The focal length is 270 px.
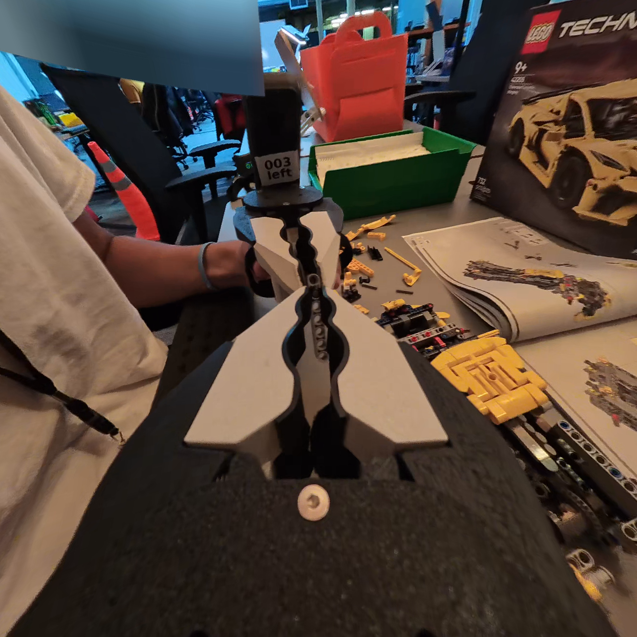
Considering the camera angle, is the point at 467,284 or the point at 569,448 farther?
the point at 467,284

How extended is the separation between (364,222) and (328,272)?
0.411 metres

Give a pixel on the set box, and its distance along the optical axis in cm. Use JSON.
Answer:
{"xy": [568, 137], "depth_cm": 37.3}

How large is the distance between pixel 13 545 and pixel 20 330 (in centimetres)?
14.9

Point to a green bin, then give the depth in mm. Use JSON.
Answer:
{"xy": [390, 186], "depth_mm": 514}

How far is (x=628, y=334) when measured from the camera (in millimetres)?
277

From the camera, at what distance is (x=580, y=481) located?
7.07 inches

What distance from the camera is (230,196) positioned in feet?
2.365

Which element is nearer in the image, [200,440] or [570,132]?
[200,440]

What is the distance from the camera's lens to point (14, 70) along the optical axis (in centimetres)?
318.0

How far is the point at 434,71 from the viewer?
2.769 meters

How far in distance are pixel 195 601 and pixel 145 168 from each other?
1.223 meters

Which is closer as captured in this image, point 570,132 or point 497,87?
point 570,132

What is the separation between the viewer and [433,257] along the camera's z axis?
0.421 meters

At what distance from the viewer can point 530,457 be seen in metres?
0.180

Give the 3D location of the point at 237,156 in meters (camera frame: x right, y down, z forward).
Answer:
(-0.254, -0.504, 0.832)

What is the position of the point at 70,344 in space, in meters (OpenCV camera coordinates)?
(-0.228, 0.024, 0.245)

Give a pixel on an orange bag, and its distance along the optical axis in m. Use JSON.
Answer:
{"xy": [358, 75], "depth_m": 0.833}

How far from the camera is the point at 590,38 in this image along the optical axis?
1.081 ft

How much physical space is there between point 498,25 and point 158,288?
1.497m
